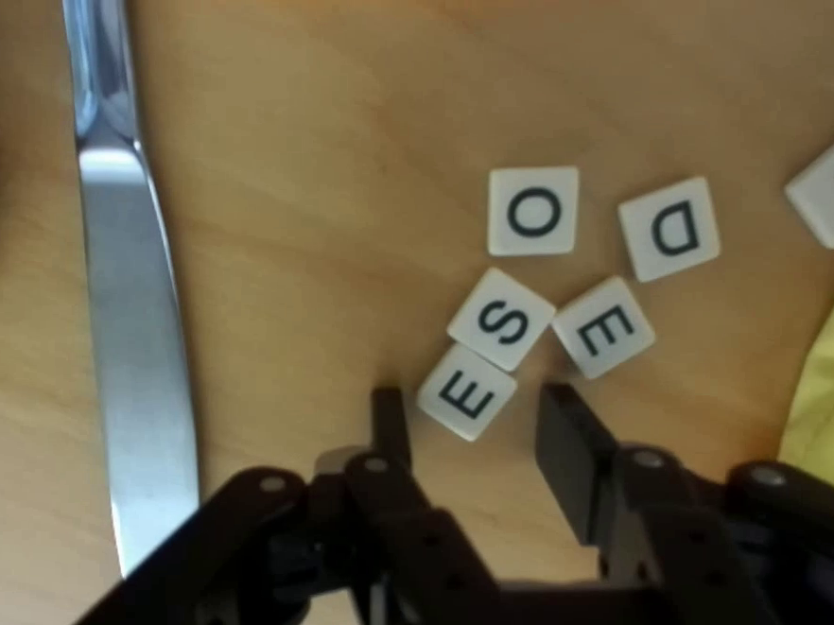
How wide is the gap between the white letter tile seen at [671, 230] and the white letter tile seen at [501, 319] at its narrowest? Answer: about 0.8 in
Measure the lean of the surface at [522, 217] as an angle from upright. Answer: about 88°
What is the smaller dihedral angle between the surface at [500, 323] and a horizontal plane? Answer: about 2°
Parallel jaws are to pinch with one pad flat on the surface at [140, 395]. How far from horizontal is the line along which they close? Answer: about 89°
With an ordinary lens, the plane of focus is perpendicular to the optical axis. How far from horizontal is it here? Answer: about 17°
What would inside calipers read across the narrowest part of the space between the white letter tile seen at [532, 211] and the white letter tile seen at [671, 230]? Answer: about 0.4 in
